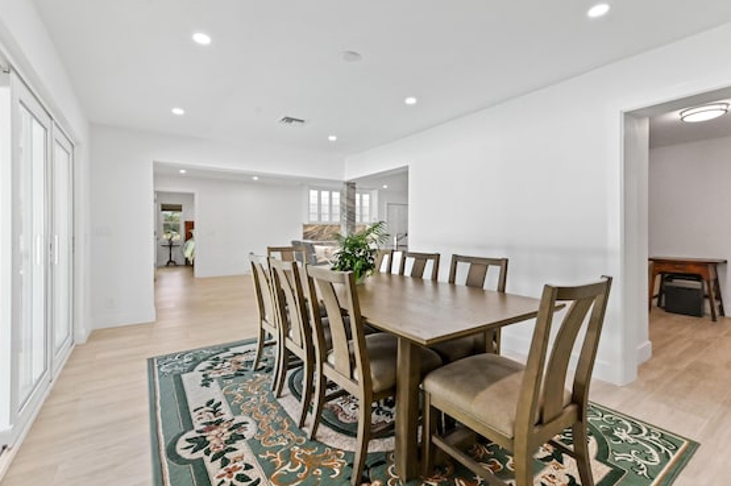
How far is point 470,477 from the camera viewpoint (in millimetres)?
1650

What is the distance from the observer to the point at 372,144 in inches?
205

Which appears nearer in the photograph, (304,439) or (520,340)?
(304,439)

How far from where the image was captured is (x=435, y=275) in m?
2.96

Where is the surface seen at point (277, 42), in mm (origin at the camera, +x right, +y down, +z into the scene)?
(-609, -1399, 2356)

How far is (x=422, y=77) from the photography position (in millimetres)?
2865

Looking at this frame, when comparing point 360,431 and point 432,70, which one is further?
point 432,70

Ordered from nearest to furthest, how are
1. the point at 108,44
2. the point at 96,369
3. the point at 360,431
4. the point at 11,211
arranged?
the point at 360,431 → the point at 11,211 → the point at 108,44 → the point at 96,369

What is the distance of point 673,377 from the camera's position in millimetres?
2687

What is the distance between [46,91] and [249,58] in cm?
133

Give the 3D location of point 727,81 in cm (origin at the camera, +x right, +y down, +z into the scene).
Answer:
(228, -102, 201)

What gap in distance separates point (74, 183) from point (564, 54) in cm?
466

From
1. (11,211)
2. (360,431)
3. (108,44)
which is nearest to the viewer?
(360,431)

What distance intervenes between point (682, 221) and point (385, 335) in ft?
18.3

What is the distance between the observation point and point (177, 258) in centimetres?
1160

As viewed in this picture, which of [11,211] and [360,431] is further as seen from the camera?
[11,211]

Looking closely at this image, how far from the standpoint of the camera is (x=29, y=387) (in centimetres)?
238

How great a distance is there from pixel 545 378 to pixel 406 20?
2082 millimetres

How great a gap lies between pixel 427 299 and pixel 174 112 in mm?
3562

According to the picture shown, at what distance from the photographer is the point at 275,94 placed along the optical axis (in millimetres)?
3297

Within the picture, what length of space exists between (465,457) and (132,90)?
3928mm

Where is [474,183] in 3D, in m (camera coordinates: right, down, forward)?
(1.22, -0.66, 3.71)

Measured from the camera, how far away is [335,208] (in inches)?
365
